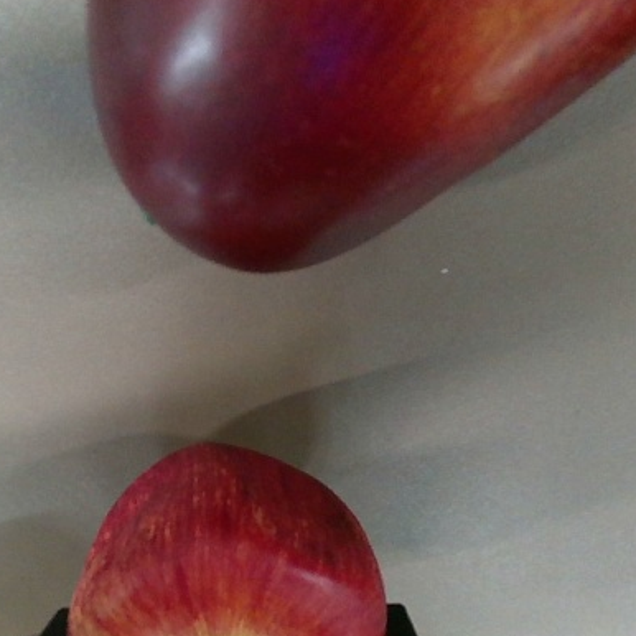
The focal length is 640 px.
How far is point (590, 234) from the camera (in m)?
0.14
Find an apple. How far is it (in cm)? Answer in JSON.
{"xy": [226, 621], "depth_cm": 12.4}
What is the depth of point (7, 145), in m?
0.13
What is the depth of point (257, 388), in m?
0.16
